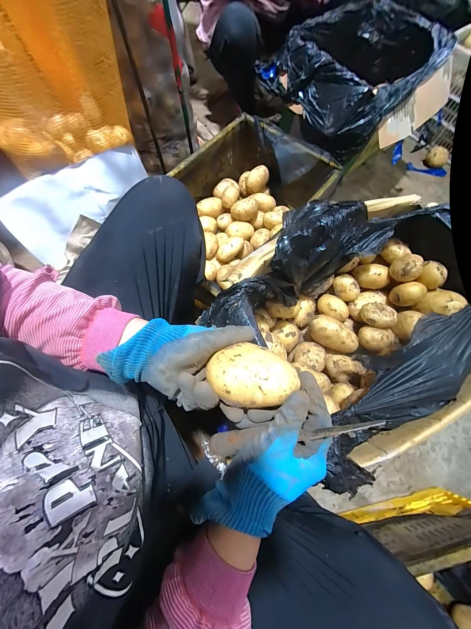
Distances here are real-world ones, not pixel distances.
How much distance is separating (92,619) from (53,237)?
838mm

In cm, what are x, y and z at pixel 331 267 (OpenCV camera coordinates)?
(22.4, -10.9, 54.9)

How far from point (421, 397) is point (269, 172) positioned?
0.833m

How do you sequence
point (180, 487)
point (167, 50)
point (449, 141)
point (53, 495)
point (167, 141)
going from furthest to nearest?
point (449, 141) > point (167, 141) > point (167, 50) > point (180, 487) > point (53, 495)

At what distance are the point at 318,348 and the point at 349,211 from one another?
12.25 inches

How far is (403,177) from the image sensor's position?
3.469 ft

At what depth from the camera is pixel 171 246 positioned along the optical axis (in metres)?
0.375

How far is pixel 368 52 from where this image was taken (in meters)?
0.859

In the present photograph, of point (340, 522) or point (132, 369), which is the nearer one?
point (132, 369)

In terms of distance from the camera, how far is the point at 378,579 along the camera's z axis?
23.6 centimetres

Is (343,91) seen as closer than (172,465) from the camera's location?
No

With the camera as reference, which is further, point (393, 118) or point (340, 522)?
point (393, 118)

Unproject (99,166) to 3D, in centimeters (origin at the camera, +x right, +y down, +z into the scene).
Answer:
(-37.4, -40.7, 64.8)

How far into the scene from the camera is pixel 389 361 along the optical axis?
40.3 centimetres

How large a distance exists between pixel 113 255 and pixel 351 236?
45.8cm

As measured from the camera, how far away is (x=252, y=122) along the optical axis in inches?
30.89

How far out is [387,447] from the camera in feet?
1.155

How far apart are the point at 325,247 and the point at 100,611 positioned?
0.562 m

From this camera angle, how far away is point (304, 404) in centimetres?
23.4

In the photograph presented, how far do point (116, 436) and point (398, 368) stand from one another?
0.413 m

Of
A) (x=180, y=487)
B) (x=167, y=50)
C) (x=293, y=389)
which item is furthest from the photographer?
(x=167, y=50)

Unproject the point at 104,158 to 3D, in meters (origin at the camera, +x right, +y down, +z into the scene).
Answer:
(-0.357, -0.422, 0.641)

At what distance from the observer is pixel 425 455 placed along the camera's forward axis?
2.220 feet
